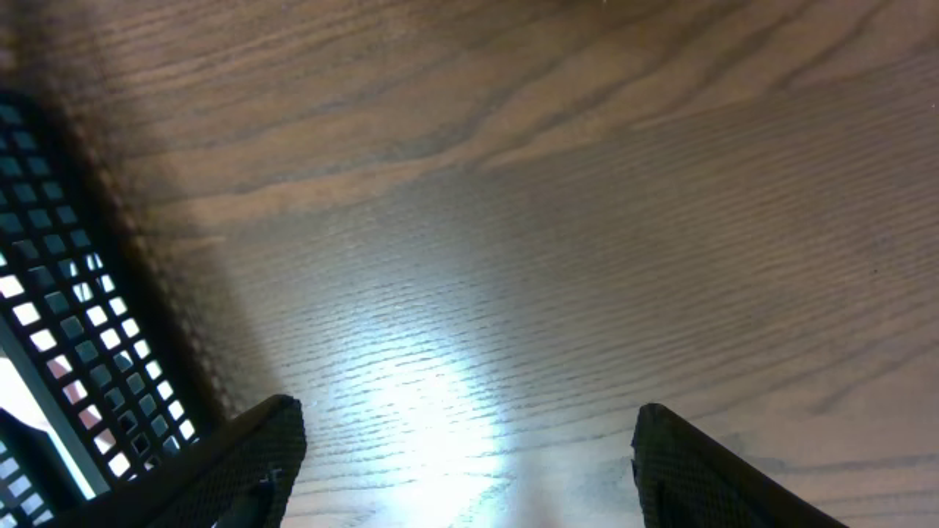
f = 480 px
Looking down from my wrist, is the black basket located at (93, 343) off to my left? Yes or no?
Yes
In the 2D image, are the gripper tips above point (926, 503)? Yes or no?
Yes
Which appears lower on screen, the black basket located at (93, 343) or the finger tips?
The finger tips
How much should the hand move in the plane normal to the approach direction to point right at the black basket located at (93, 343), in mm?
170 left, 52 down
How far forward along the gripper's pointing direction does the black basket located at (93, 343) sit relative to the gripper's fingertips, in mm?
107
